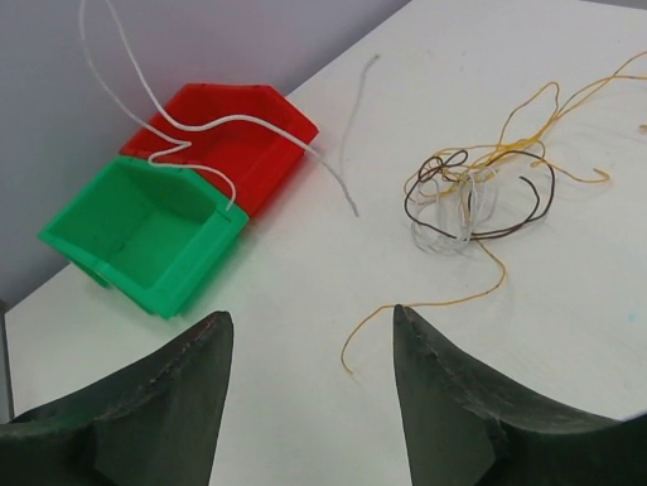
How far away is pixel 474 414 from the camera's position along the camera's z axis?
71 mm

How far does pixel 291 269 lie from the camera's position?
0.439 metres

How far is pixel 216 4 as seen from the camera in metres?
0.569

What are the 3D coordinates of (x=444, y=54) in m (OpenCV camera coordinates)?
(0.135, -0.209, 0.557)

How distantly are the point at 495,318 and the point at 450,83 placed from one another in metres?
0.285

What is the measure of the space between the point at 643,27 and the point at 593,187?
0.204 metres

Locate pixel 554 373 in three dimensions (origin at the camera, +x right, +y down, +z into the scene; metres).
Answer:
(0.138, 0.077, 0.292)

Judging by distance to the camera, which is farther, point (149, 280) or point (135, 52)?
point (135, 52)

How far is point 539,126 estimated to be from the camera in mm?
426

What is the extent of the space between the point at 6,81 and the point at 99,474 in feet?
1.828

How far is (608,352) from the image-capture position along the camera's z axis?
0.287m

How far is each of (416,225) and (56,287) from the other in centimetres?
42.7

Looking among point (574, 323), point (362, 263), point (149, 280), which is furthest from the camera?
point (149, 280)

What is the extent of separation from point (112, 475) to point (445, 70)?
0.543 meters

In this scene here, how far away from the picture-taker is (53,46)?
1.665 ft

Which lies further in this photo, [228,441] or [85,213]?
[85,213]

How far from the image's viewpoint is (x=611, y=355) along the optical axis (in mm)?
285

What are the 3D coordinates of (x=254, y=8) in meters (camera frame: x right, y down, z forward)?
(-0.081, -0.276, 0.592)

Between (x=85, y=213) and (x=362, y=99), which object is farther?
(x=362, y=99)

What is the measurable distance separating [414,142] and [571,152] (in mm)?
142

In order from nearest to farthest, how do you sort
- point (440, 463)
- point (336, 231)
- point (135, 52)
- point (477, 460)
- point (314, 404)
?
point (477, 460)
point (440, 463)
point (314, 404)
point (336, 231)
point (135, 52)

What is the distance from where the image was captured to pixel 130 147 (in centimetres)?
54.6

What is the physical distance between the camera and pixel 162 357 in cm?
10.3
